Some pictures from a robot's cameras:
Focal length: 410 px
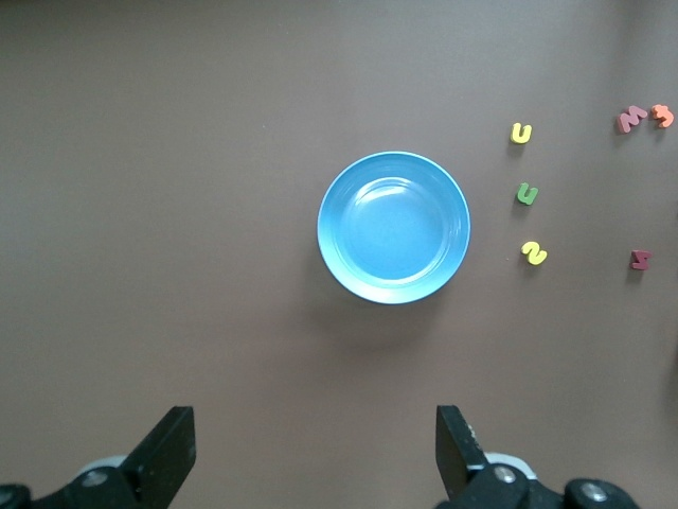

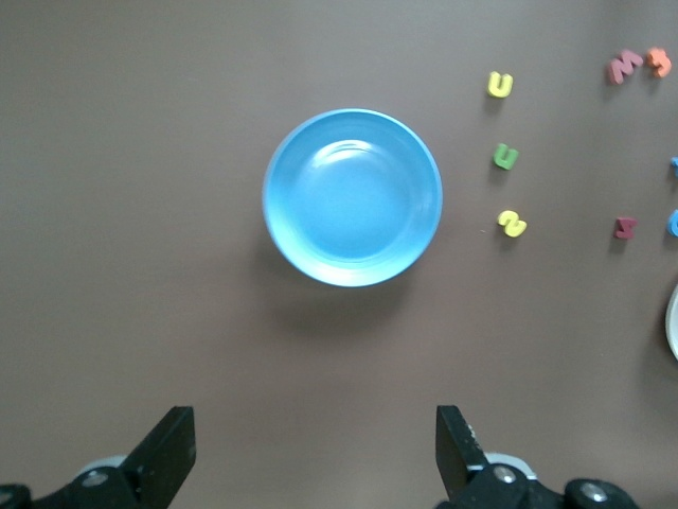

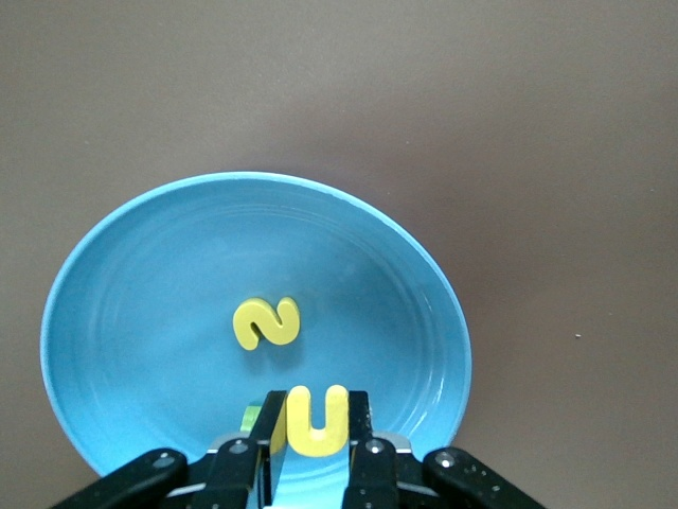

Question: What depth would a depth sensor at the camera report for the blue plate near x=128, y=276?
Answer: 185 mm

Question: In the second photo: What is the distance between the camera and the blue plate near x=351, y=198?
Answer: 476 mm

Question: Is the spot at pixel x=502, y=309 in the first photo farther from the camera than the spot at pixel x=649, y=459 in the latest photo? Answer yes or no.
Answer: yes

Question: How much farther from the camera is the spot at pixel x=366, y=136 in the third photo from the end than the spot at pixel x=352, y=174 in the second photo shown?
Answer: 74 mm

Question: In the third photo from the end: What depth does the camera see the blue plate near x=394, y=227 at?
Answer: 549 mm

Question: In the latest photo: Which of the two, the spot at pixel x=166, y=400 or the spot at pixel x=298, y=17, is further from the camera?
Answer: the spot at pixel x=166, y=400

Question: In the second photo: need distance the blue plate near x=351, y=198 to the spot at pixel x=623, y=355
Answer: 423 mm

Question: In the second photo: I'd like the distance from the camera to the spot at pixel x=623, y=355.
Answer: 546 mm

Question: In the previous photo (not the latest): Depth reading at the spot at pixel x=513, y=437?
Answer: 563 mm

